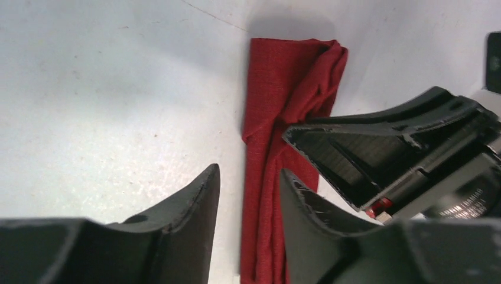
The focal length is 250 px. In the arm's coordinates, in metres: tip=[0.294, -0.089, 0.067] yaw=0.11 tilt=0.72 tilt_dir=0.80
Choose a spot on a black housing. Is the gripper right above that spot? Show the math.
Black housing: pixel (470, 204)
Going straight down, the gripper lands at: (205, 138)
Offset right in the image ≈ 0.129 m
Offset up in the image ≈ -0.031 m
Image right, in the arm's axes = (cos(yaw), sin(yaw)) = (cos(0.11), sin(0.11)) = (0.994, 0.110)
Image up, in the arm's axes = (-sin(yaw), cos(yaw)) = (-0.110, 0.994)
Move = offset right × image right + offset up × image up = 0.129 × (0.994, 0.110) + (-0.031) × (-0.110, 0.994) = (0.132, -0.017) m
Goal = tip + move = (0.294, -0.089) + (0.132, -0.017) = (0.426, -0.106) m
Length of the move = √(0.132² + (-0.017)²) = 0.133 m
Lined up (within 0.02 m)? 0.133 ≥ 0.02, so no
